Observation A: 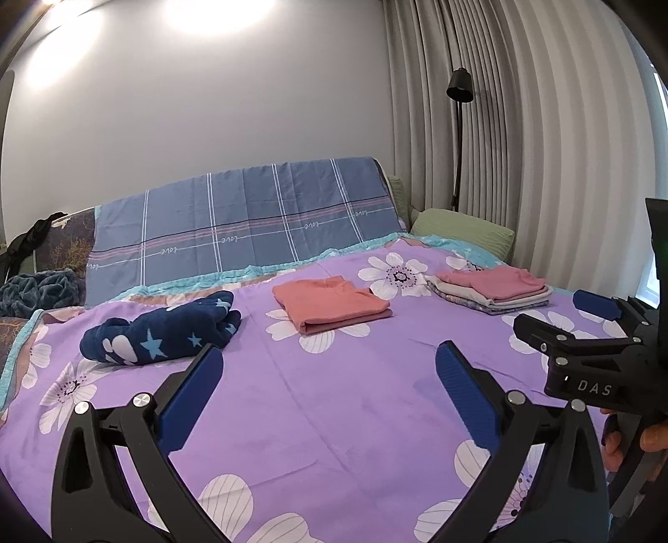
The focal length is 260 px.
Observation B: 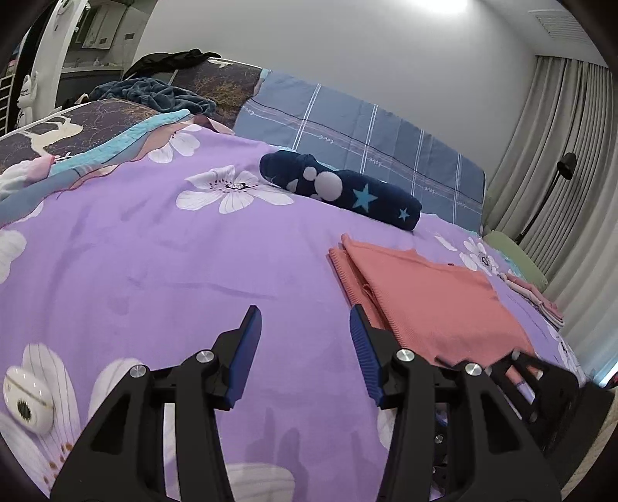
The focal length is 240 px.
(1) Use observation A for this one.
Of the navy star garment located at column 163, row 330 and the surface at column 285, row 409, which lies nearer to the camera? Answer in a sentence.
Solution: Looking at the navy star garment located at column 163, row 330 and the surface at column 285, row 409, what sits nearer the lens is the surface at column 285, row 409.
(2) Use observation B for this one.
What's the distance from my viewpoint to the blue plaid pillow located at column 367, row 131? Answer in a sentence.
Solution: The distance between the lens and the blue plaid pillow located at column 367, row 131 is 1009 mm.
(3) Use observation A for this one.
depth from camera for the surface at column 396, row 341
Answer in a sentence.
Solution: The estimated depth of the surface at column 396, row 341 from the camera is 395 mm.
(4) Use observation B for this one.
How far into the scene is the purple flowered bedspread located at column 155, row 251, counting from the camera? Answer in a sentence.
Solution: The depth of the purple flowered bedspread located at column 155, row 251 is 217 mm.
